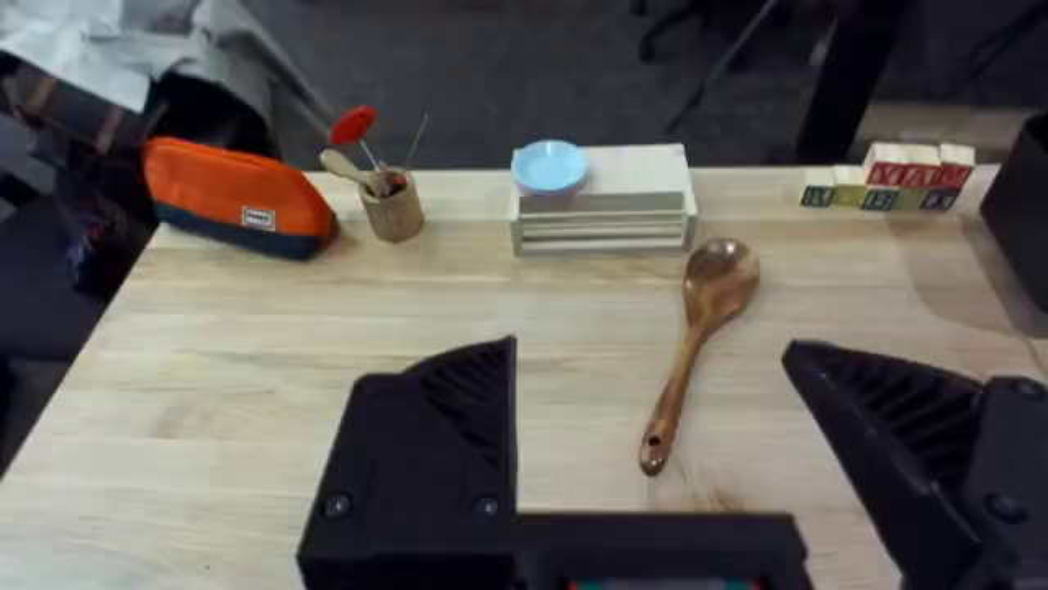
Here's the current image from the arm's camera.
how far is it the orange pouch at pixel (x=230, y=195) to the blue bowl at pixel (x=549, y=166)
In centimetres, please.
34.0 centimetres

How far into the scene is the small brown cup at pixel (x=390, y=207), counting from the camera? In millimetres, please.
628 millimetres

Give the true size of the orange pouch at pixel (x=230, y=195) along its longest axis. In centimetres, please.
23.2 centimetres

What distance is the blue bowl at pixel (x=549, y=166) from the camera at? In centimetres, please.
61.5 centimetres

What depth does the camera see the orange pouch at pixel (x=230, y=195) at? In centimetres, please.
63.3 centimetres

